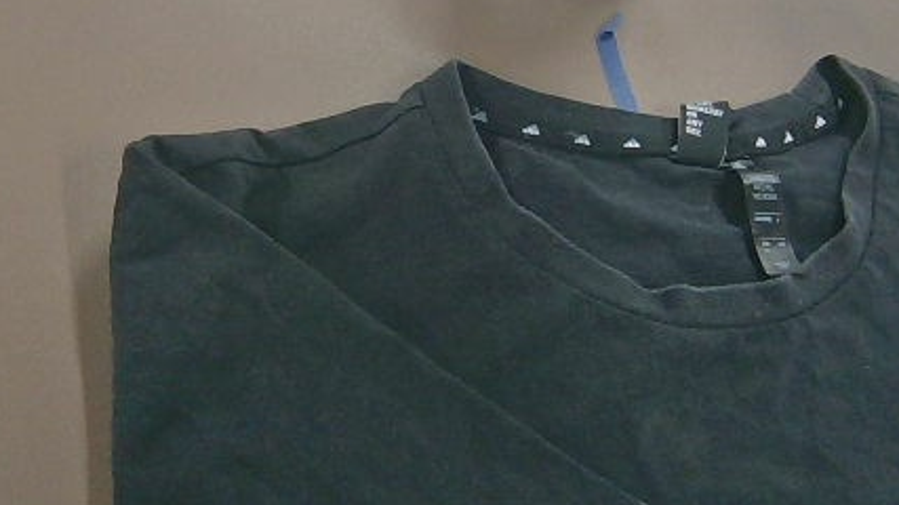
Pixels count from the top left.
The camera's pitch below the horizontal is 55 deg.
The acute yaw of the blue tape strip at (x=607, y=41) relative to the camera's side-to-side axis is 85 deg.
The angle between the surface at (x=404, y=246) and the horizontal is 5 deg.
